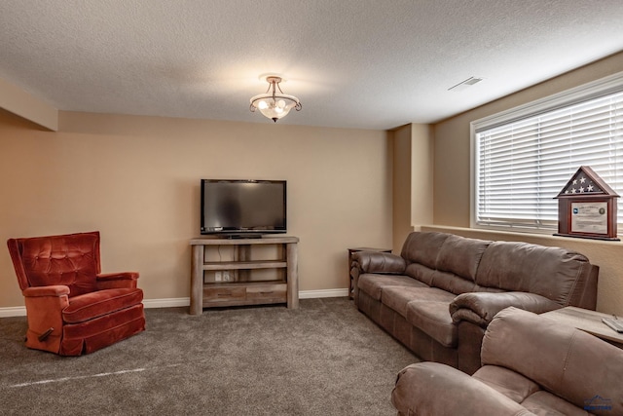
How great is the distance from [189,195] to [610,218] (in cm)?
437

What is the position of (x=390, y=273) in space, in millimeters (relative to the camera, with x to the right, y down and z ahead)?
(967, 795, 4188)

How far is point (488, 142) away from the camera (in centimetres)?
397

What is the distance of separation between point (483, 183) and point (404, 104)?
1.31 meters

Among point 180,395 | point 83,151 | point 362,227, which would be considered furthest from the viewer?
point 362,227

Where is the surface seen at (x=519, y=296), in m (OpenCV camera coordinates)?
(1.45, 0.62, 2.39)

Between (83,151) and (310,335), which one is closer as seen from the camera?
(310,335)

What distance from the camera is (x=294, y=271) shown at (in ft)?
14.5

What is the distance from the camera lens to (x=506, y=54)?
104 inches

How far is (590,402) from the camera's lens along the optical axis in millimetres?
1285

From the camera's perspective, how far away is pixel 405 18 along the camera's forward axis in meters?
2.18

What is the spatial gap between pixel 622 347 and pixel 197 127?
15.1 feet

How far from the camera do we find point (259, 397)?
2316 millimetres

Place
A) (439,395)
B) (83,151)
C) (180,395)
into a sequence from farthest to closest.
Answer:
(83,151) > (180,395) > (439,395)

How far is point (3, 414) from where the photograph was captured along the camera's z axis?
212 centimetres

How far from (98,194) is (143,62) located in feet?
7.36

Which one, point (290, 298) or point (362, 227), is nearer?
point (290, 298)

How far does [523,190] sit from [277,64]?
2717 millimetres

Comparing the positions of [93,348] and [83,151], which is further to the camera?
[83,151]

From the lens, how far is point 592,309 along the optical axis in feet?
8.15

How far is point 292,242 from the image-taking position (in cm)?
439

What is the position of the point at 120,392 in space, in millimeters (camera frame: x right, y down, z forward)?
(-1325, 1274, 2379)

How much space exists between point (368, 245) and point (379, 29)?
11.2 ft
